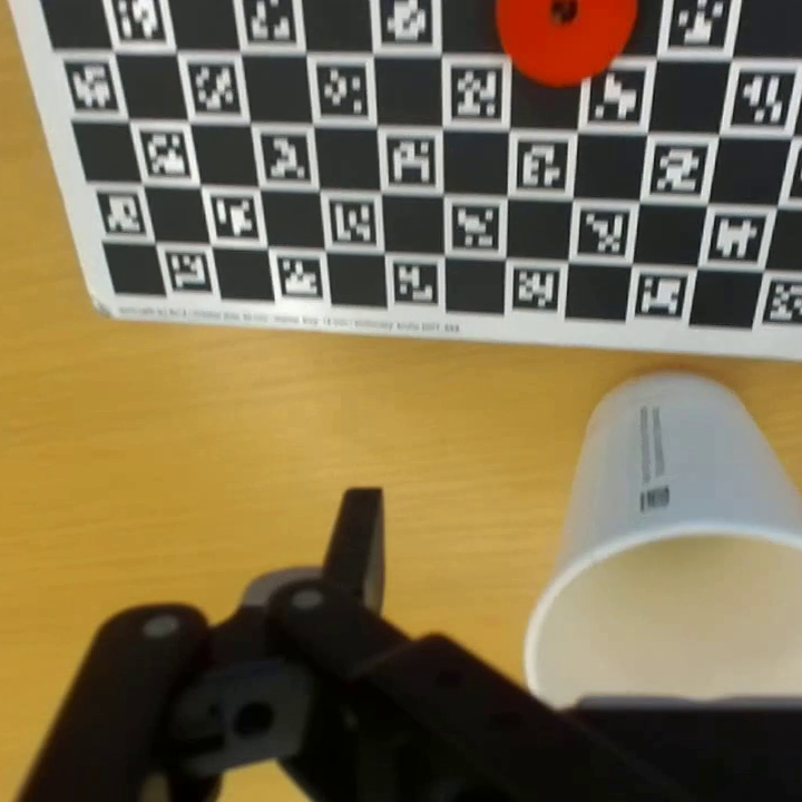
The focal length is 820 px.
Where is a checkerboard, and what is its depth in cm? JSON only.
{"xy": [756, 198], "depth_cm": 24.1}
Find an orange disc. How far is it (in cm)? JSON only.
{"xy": [564, 35], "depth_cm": 21.5}
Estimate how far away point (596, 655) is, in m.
0.245
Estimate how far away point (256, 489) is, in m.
0.335
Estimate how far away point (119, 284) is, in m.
0.290
